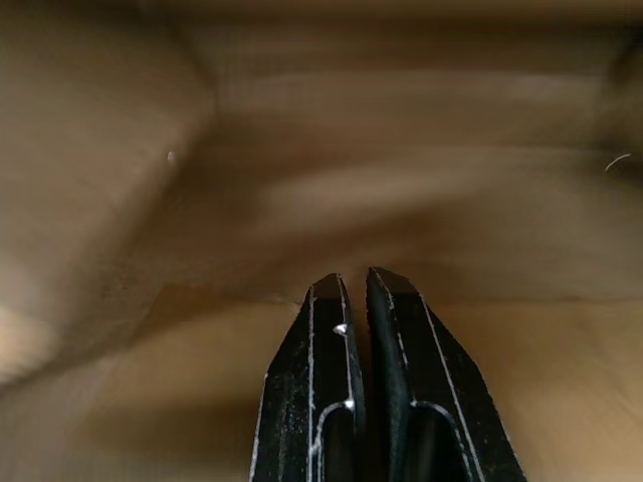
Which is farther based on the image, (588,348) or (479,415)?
(588,348)

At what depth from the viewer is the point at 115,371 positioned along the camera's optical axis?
0.291ft

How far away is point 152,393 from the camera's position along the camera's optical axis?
8.6cm

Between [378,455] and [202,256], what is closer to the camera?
[378,455]

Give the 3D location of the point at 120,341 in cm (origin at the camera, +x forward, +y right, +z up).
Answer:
(9.4, -4.7, -2.4)

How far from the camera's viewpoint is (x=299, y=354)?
68mm

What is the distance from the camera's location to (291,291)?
0.350ft

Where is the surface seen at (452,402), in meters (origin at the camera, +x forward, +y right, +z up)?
(0.061, 0.021, -0.025)

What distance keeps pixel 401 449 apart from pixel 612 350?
0.07 metres

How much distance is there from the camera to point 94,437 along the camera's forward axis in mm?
79

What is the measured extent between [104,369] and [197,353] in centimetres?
2.0

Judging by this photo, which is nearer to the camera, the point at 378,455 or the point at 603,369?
the point at 378,455

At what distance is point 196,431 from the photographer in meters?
0.08

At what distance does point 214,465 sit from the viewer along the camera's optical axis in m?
0.07

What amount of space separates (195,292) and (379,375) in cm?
5.5

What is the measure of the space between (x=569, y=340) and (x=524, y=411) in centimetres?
2.5

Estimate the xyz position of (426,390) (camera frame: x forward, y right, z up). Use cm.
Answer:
(6.1, 1.7, -2.3)

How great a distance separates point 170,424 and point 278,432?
0.04 meters

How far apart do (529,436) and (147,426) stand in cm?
8.0

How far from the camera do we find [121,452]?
77mm

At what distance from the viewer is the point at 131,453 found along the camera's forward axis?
7.7 centimetres
